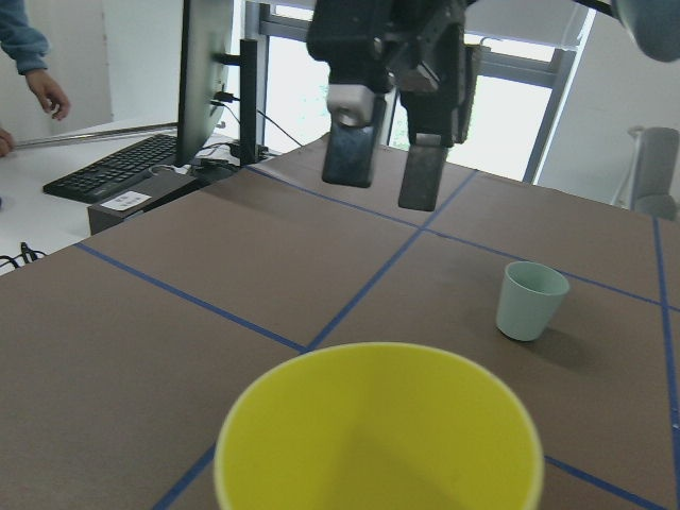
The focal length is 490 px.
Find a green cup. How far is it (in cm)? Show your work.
Pixel: (542, 287)
Edges: (525, 340), (540, 264)
Size in pixels = √((540 - 525)² + (340 - 264)²) = 77 px
Physical size ≈ 10.2 cm
Distance from the camera = focal length × physical size / size in pixels = 490 × 10.2 / 77 = 64.9 cm
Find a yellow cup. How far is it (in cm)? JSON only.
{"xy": [357, 425], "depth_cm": 16.6}
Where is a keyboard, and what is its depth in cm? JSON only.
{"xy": [109, 175], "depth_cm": 110.4}
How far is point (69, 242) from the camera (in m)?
0.880
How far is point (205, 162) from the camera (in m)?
1.130
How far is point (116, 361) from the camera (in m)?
0.525
